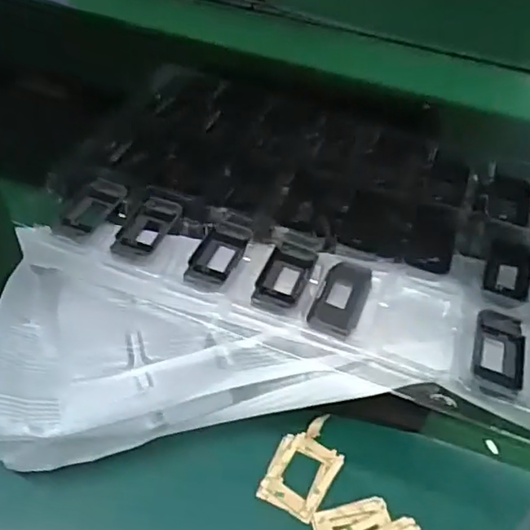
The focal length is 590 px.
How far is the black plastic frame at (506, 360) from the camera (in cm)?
44.2
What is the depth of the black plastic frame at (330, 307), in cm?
47.3
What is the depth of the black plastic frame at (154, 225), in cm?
50.6
